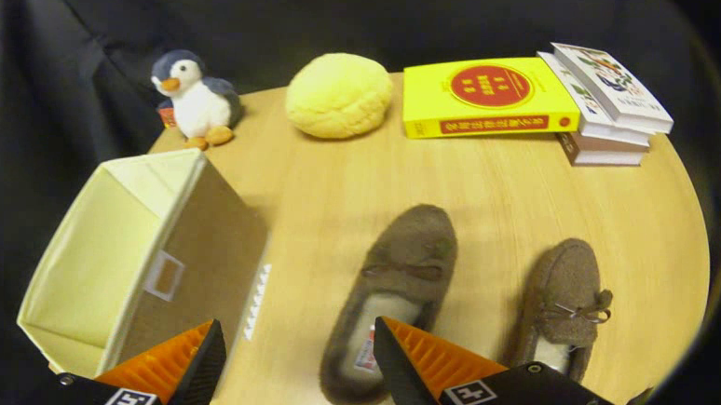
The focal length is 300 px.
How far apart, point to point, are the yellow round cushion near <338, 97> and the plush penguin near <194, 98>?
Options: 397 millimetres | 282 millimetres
282 millimetres
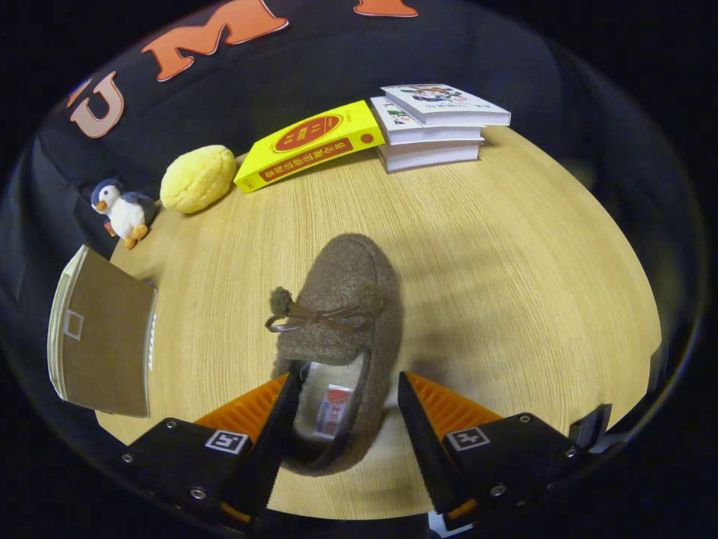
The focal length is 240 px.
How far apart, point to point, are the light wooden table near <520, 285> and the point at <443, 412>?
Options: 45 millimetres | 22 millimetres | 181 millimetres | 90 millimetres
181 millimetres
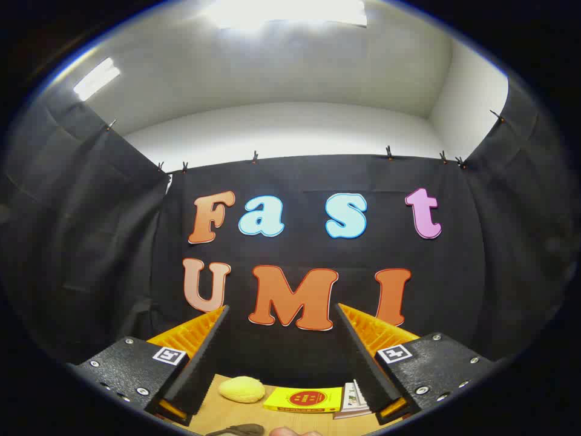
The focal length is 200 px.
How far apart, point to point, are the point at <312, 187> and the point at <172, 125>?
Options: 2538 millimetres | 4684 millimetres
2538 millimetres
